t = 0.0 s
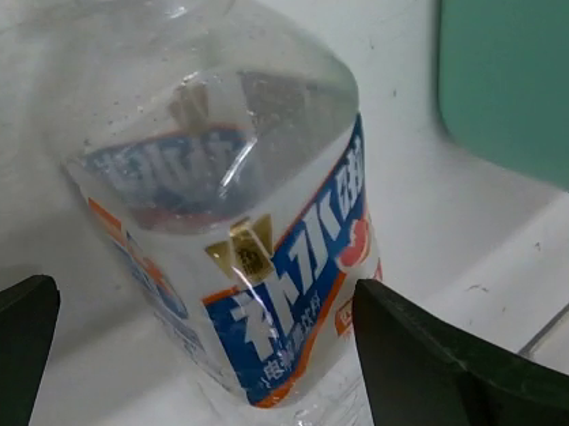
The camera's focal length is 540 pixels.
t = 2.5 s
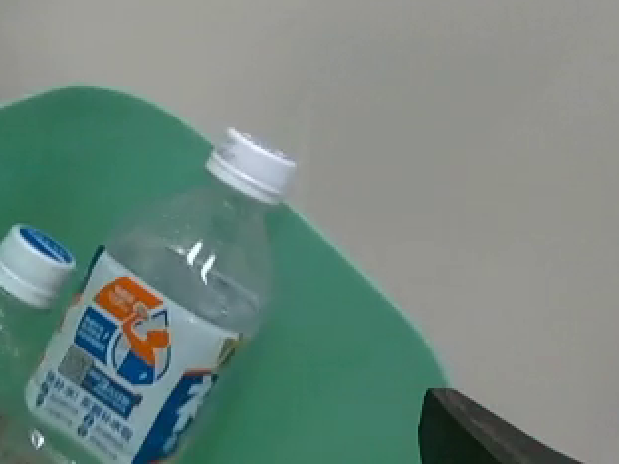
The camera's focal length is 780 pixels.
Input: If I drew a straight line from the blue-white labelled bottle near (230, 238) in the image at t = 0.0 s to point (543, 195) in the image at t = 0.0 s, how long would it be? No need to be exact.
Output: 14 inches
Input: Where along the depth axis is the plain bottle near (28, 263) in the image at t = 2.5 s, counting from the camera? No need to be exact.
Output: 11 inches
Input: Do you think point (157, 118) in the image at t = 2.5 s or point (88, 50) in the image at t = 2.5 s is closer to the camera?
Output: Point (157, 118) in the image at t = 2.5 s
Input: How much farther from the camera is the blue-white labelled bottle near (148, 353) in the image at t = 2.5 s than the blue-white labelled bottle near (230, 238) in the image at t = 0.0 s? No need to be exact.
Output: 6 inches
